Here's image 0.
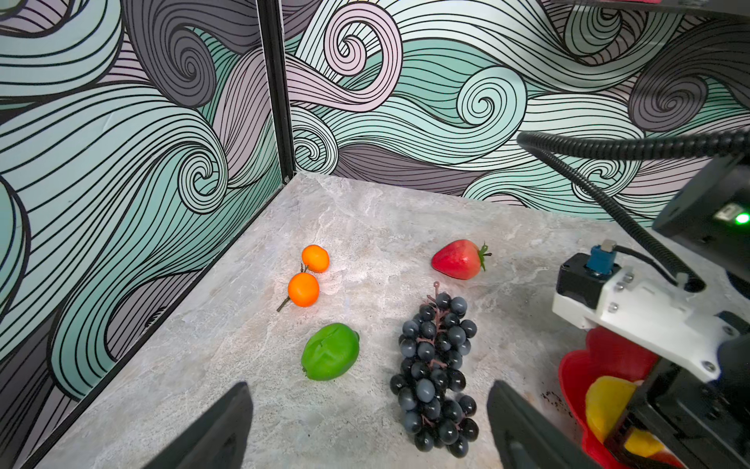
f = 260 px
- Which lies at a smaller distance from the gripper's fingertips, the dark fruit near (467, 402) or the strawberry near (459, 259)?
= dark fruit
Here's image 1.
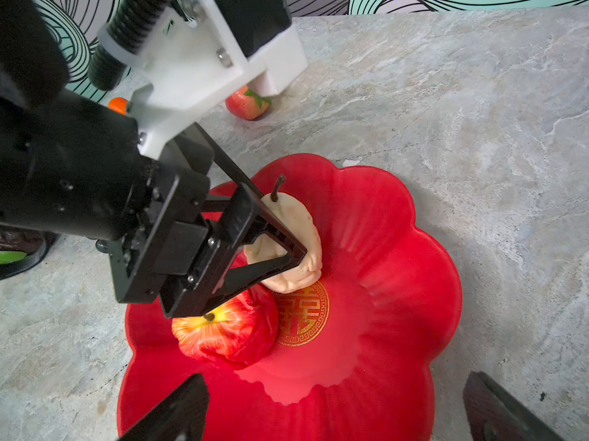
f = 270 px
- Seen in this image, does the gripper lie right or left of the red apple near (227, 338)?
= right
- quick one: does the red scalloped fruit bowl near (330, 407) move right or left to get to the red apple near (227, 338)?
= left
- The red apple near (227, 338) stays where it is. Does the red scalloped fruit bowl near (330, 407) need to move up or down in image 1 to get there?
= up
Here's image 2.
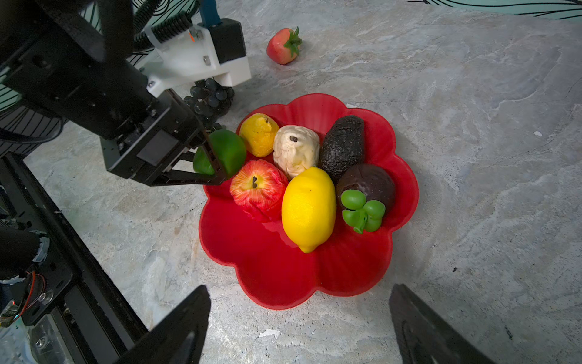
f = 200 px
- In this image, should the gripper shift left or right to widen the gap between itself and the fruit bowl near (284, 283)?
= right
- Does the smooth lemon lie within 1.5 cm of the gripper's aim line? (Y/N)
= N.
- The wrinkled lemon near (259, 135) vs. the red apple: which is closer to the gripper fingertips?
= red apple
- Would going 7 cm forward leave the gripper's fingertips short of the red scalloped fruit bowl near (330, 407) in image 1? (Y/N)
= N.
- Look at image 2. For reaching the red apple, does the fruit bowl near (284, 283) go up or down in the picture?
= up
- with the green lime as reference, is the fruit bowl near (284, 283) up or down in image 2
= down
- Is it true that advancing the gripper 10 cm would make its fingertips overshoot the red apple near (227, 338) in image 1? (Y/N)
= Y.
